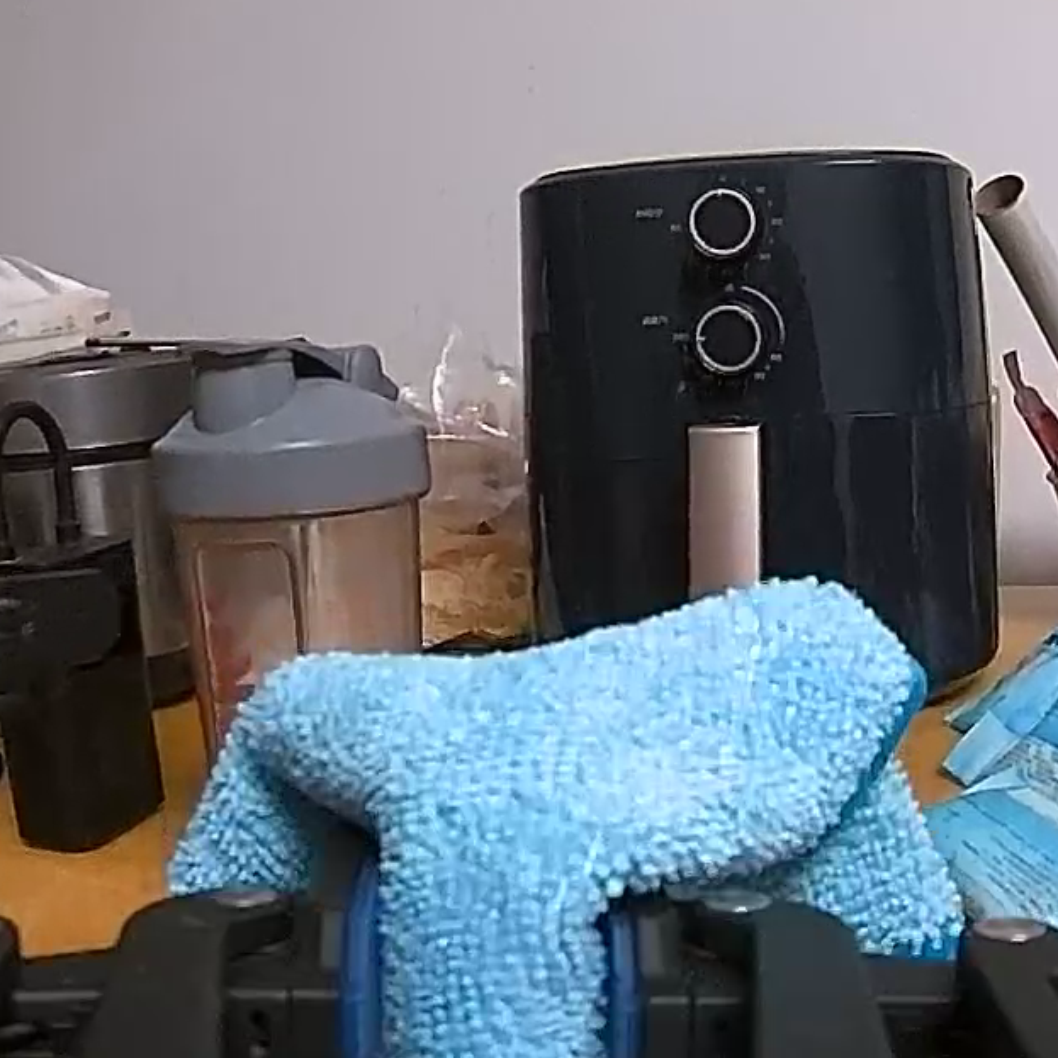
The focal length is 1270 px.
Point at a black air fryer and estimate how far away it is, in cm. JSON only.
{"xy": [756, 343], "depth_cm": 59.8}
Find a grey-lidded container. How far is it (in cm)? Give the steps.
Pixel: (294, 483)
Opposite edges: (179, 556), (417, 511)
Span in pixels = sqrt((417 - 179)^2 + (556 - 511)^2) = 242 px
Real span: about 8.1 cm
Distance = focal length * real span / span in pixels = 1270 * 8.1 / 242 = 42.5 cm
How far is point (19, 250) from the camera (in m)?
1.265
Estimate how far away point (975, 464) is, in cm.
63.1
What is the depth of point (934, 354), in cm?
61.2
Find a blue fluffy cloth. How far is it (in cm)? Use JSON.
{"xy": [709, 742], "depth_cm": 11.6}
